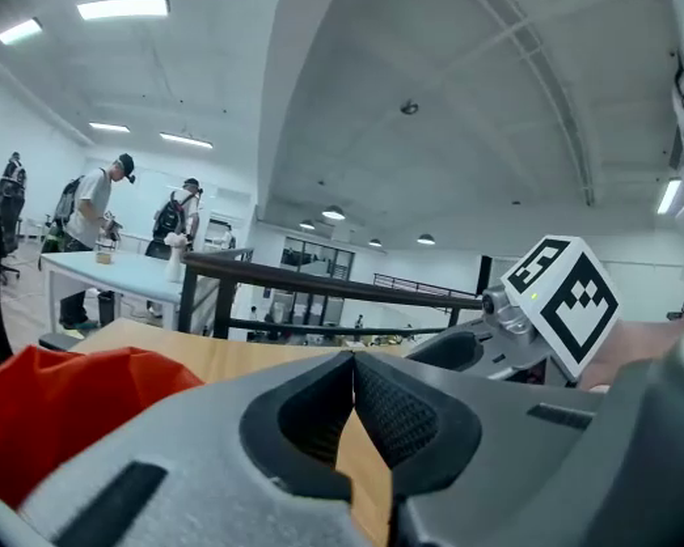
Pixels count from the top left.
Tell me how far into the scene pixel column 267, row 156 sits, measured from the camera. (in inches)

81.3

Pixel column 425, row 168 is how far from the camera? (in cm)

366.3

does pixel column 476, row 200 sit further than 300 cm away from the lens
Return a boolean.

true

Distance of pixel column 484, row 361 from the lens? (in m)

0.121

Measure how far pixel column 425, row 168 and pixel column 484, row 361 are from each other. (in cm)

454.7

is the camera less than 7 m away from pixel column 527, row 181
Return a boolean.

true

